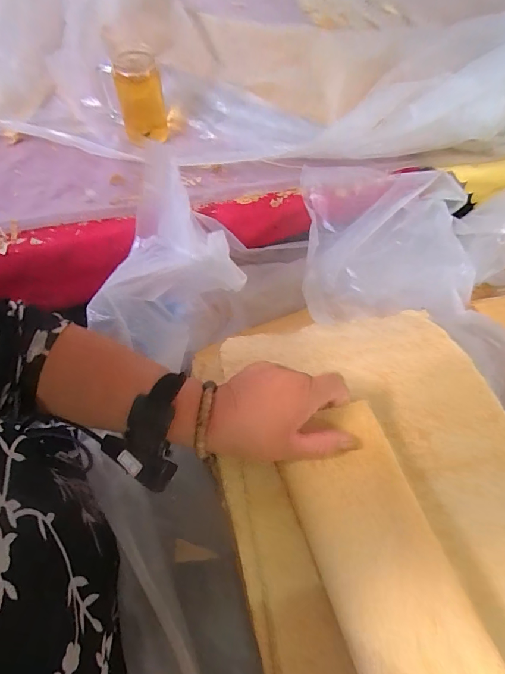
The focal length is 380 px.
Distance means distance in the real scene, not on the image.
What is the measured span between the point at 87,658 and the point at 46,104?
2.920ft

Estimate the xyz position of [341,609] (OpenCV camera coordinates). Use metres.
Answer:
(0.067, 0.207, 0.273)

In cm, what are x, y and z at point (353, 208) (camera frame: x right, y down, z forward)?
(15.8, -20.1, 65.6)

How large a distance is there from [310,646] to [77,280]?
0.570 m

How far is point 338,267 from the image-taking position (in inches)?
23.08

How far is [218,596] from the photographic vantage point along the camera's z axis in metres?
0.394

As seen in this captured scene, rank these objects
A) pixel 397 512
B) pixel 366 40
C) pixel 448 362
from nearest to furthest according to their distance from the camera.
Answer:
pixel 397 512 < pixel 448 362 < pixel 366 40

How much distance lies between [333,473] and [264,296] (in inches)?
14.69

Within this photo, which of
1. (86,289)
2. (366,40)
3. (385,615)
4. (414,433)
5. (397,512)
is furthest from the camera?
(366,40)

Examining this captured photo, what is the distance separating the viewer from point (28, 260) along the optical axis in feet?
1.895

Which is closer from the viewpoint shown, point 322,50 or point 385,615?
point 385,615

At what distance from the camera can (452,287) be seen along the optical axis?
623mm

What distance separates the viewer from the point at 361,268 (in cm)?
58.8

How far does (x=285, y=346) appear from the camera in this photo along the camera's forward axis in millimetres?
479

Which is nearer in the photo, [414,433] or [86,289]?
[414,433]

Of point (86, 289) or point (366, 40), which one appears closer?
point (86, 289)

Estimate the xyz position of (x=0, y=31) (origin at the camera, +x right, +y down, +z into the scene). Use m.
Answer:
(-0.462, -0.549, 0.729)

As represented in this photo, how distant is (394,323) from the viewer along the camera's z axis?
20.13 inches

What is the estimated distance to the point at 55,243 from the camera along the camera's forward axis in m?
0.582

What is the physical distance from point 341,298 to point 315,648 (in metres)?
0.432

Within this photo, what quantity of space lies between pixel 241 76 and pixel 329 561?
85.0 cm

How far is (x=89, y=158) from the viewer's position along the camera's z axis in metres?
0.677

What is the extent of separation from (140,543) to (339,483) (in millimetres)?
214
